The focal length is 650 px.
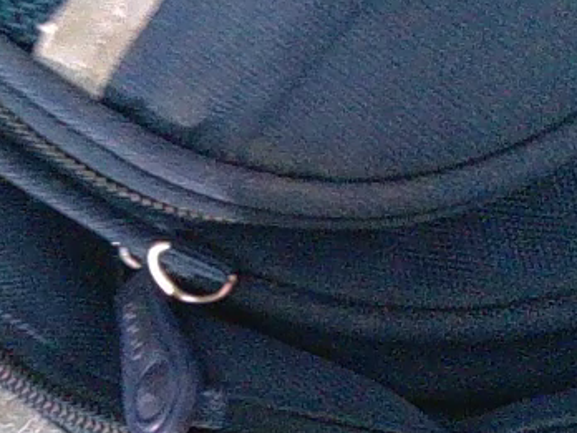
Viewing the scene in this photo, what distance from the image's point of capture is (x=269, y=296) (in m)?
0.098

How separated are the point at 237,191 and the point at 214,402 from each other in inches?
1.23

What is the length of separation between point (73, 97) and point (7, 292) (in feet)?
0.132

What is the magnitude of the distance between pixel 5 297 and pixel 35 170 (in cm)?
2.5

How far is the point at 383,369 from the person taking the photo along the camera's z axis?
10.4cm

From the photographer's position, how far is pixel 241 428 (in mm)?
92

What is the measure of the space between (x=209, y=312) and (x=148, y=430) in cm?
2.1

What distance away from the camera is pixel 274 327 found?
10.1 cm

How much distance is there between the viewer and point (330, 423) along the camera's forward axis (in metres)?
0.093

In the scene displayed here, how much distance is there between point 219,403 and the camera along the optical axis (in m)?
0.091

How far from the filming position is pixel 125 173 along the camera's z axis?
8.2 cm

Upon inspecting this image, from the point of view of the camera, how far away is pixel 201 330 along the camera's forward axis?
9.6cm

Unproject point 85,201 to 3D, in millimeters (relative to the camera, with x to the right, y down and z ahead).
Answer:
(-29, -2, 91)

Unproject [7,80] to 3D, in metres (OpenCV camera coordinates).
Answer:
(-0.034, -0.017, 0.077)

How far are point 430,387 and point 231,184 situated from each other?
4.9cm

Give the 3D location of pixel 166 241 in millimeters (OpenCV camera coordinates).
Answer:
(-18, 4, 93)

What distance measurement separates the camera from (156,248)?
9.3 cm
